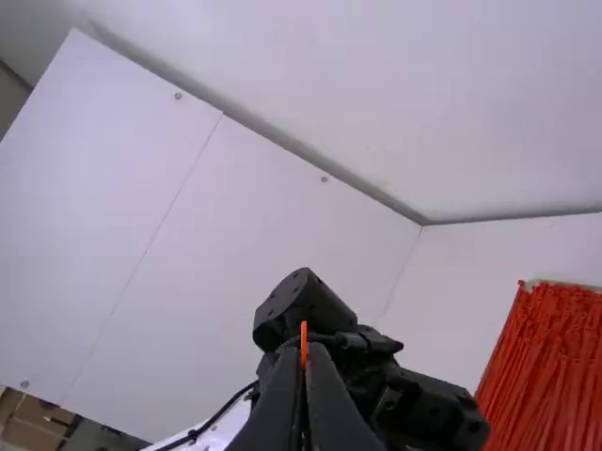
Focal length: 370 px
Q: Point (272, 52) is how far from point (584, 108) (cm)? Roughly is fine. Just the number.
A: 47
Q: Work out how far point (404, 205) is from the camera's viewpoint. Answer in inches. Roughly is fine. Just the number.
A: 39
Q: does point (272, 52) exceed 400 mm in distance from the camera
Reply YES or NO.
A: YES.
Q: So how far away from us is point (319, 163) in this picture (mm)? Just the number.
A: 1019
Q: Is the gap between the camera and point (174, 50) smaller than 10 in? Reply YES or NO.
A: NO.
